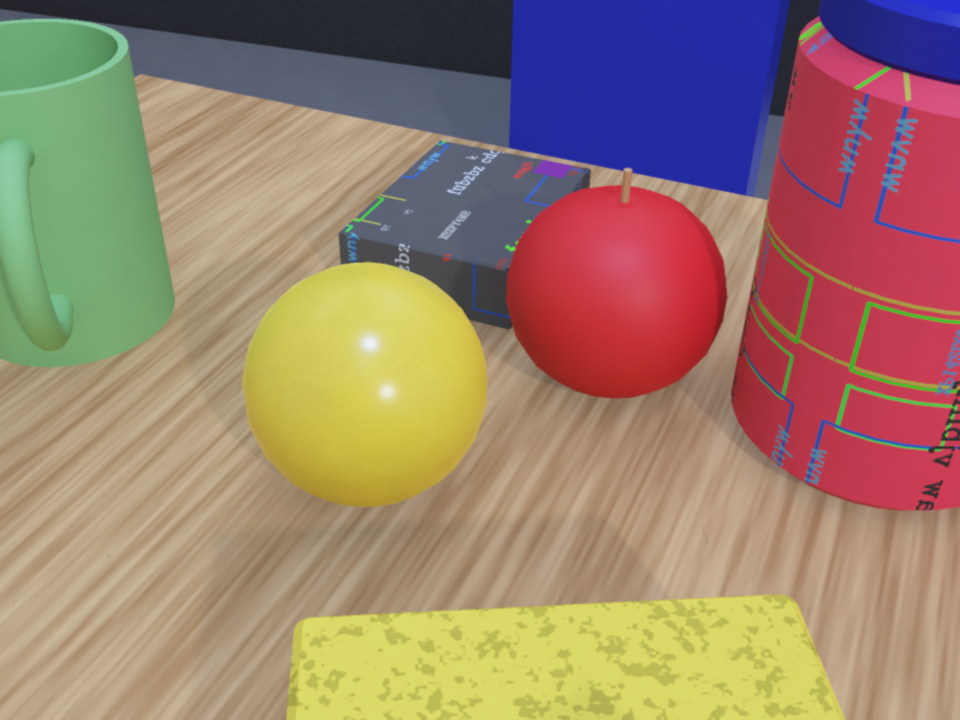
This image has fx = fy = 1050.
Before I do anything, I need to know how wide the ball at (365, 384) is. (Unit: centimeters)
6.4
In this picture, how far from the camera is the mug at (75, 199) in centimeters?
32.1
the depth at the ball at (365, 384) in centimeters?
25.6
